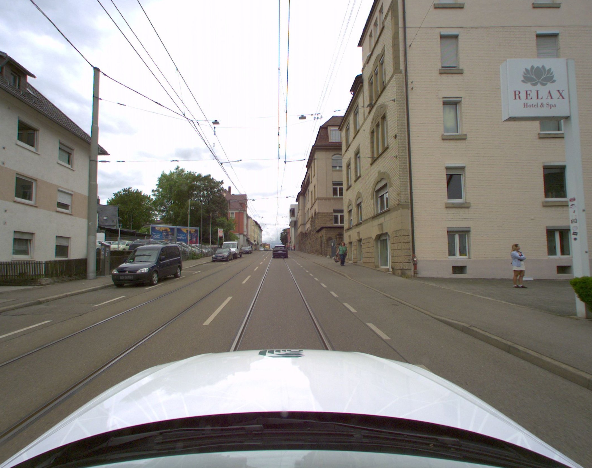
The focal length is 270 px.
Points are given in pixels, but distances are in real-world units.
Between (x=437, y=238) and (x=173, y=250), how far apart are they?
1275 cm

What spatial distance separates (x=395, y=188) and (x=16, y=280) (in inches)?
659

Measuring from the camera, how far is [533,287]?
10.3 m

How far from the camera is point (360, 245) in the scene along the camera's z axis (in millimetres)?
20054

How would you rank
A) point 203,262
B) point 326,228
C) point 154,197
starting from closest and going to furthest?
point 203,262 → point 326,228 → point 154,197

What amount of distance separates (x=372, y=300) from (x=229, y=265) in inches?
615

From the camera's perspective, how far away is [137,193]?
62981 mm

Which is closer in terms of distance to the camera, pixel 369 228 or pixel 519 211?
pixel 519 211

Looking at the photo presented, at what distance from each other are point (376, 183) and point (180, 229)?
3658 centimetres

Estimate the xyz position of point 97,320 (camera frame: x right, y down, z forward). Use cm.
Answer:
(-427, 184, 549)

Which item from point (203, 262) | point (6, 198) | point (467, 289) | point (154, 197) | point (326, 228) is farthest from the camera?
point (154, 197)

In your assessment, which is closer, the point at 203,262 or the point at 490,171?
the point at 490,171

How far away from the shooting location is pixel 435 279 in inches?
473

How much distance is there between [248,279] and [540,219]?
1396cm

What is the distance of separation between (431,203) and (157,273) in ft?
42.0

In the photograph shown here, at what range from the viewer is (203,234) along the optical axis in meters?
49.9

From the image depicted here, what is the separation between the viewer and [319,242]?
37775 mm

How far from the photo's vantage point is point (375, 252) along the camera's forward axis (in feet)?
54.4

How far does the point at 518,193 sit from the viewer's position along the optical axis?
44.7 ft

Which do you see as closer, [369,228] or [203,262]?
[369,228]

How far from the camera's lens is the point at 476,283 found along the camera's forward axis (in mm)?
11297

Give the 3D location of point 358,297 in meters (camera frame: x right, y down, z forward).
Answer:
(1.88, 1.91, 8.36)

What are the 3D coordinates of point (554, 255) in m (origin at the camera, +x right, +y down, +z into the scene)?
(12.08, 1.04, 13.65)
